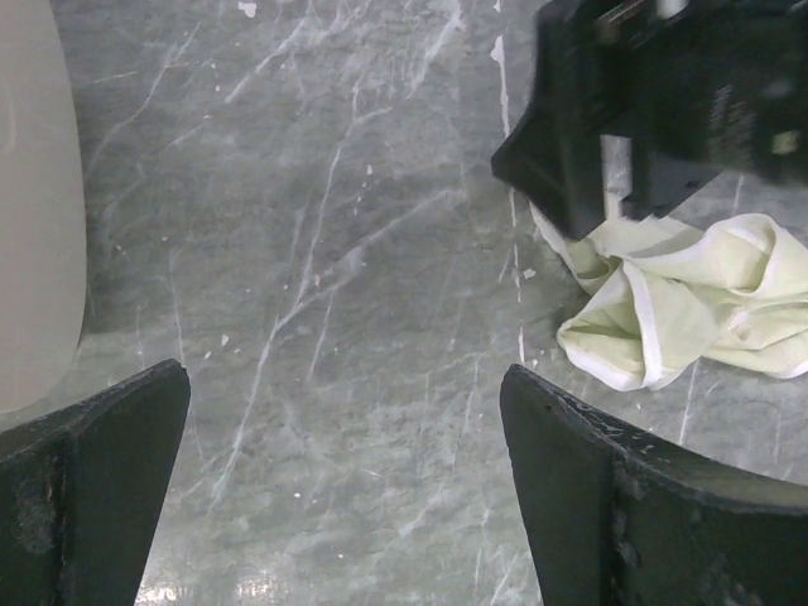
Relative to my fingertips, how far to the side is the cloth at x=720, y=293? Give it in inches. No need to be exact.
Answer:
Right by 10 inches
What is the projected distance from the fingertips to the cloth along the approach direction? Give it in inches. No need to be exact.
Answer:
6 inches
